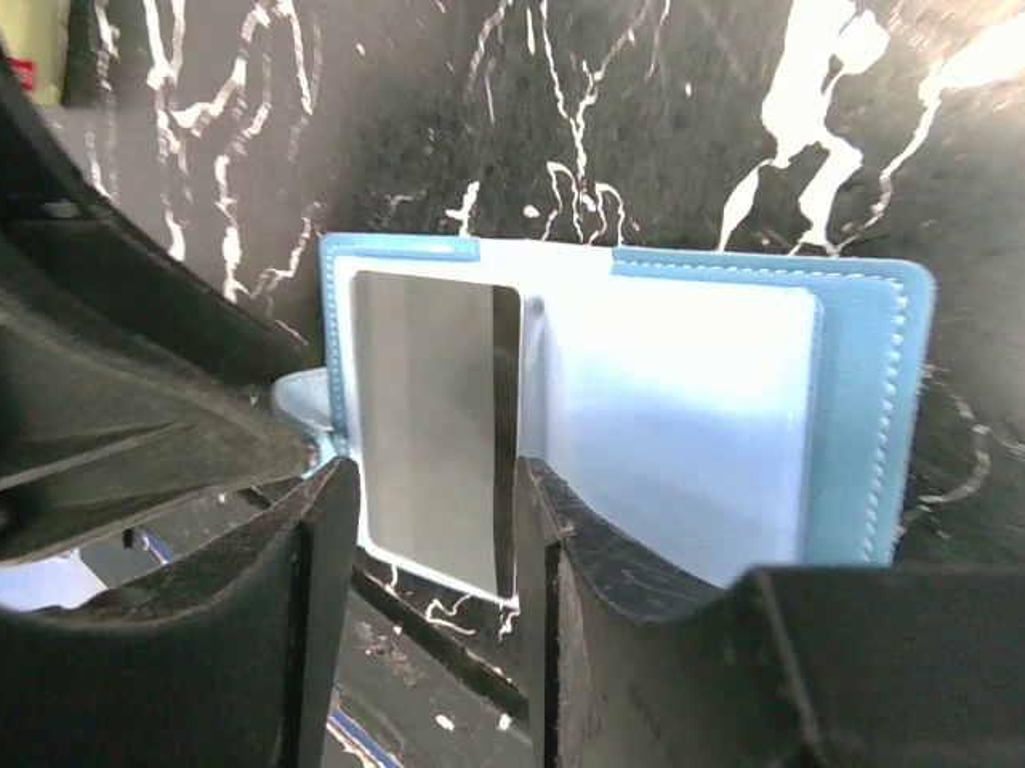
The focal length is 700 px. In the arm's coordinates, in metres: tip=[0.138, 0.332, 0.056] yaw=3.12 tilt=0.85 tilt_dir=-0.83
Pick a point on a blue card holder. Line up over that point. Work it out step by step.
Blue card holder: pixel (719, 367)
Where the gripper would land: (522, 428)
Gap right in the picture ≈ 0.047 m
Gap up in the picture ≈ 0.023 m
Picture right, in the arm's axes = (cos(yaw), sin(yaw)) = (cos(3.12), sin(3.12)) = (-1.000, 0.022)
Picture up, in the arm's axes = (-sin(yaw), cos(yaw)) = (-0.022, -1.000)
Move = gap right * picture right + gap up * picture up = 0.047 * (-1.000, 0.022) + 0.023 * (-0.022, -1.000) = (-0.048, -0.022) m
Target = tip + move = (0.138, 0.332) + (-0.048, -0.022) = (0.090, 0.310) m
Distance to move = sqrt((-0.048)^2 + (-0.022)^2) = 0.053 m
Lined up before moving (within 0.02 m)? 0.053 >= 0.02, so no
